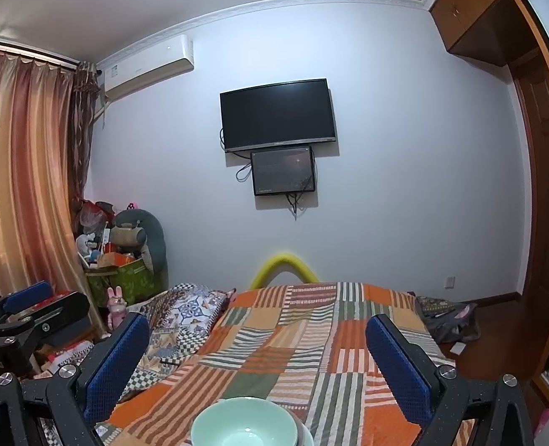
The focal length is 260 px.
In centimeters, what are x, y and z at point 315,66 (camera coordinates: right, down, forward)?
(30.5, -111.2, 158.0)

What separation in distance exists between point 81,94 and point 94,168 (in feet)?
2.435

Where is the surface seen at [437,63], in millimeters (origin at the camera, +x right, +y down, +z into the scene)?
(1275, -1262, 1418)

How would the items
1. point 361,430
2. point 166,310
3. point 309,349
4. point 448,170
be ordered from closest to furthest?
point 361,430 → point 309,349 → point 166,310 → point 448,170

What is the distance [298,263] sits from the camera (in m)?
1.745

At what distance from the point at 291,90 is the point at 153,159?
1.153 meters

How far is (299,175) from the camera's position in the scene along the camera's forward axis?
1621mm

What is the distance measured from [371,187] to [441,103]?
895 mm

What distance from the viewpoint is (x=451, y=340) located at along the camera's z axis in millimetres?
1235

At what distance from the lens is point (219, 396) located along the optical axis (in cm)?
45.9

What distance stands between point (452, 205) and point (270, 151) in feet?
4.416

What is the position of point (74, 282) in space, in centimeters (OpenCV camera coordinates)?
(-142.9, 39.7, 141.7)

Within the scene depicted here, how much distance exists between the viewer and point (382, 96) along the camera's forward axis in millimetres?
1537

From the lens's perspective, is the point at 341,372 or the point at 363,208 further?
the point at 363,208

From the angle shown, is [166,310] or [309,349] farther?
[166,310]

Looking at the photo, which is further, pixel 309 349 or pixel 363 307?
pixel 363 307

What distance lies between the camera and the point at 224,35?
1637mm

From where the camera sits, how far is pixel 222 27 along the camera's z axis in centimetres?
162.9

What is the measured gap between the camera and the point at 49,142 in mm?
1350

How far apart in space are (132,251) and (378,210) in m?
1.801

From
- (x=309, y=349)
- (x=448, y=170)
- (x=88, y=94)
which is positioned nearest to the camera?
(x=309, y=349)

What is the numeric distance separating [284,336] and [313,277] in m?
1.059

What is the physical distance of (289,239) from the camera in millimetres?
1758
